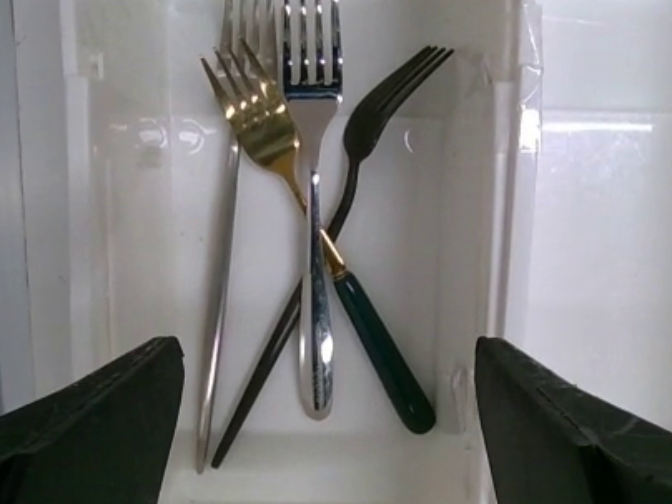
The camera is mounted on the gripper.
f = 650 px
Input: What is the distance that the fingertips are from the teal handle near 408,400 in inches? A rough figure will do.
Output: About 6 inches
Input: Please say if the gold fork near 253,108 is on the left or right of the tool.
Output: Left
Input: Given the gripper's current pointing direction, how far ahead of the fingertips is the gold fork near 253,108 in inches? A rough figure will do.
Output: About 6 inches
